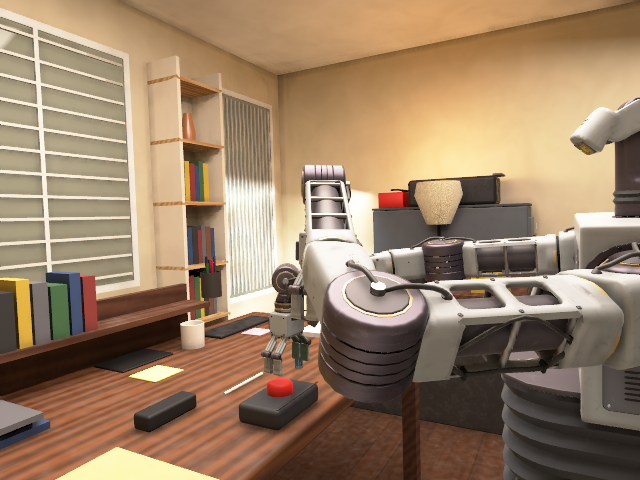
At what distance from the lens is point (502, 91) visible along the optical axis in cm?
364.5

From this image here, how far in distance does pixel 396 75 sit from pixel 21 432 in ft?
12.53

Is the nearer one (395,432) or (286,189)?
(395,432)

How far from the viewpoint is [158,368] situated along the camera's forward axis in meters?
1.50

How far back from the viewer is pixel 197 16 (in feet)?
10.64

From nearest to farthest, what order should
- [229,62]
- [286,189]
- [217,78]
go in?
[217,78] < [229,62] < [286,189]

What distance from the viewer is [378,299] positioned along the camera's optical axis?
43.0 centimetres

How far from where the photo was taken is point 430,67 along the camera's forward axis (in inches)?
153.62

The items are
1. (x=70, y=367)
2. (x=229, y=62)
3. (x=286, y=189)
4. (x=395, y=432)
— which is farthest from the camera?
(x=286, y=189)

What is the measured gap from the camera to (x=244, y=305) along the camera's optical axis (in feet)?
13.59

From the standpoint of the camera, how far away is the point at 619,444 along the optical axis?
0.67 m

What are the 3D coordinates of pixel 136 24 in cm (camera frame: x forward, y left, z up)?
(309.4, 125.4, 147.3)

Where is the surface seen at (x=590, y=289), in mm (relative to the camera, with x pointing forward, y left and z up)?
(485, -290, -53)

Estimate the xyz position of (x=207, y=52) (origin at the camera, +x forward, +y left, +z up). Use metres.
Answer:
(3.714, 0.923, 1.538)

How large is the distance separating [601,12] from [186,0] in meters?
2.96

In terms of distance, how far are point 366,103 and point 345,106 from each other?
214mm

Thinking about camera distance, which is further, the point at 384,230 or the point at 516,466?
the point at 384,230

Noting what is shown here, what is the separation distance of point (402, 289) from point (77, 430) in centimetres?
99.7

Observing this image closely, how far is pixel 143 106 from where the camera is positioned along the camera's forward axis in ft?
10.32

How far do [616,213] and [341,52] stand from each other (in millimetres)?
3674

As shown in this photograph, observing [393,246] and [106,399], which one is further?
[393,246]

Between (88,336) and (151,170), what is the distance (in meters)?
2.02

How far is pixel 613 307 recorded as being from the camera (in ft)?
1.54
